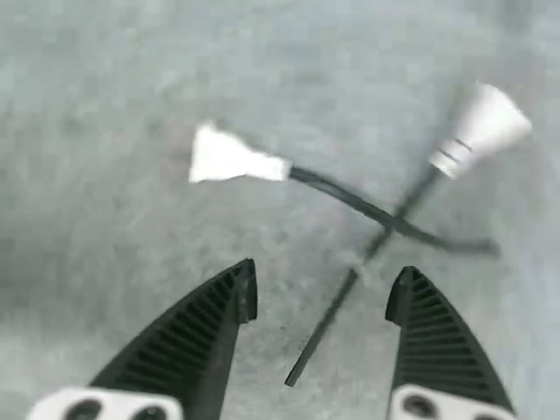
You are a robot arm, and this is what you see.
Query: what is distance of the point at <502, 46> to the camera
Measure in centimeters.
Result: About 17.2 centimeters
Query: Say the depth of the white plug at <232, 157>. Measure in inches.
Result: About 6.8 inches
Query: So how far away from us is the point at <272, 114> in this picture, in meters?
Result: About 0.167 meters
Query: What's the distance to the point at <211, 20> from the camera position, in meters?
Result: About 0.149 meters
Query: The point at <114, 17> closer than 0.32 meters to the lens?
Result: Yes
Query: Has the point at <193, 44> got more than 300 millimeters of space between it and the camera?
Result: No
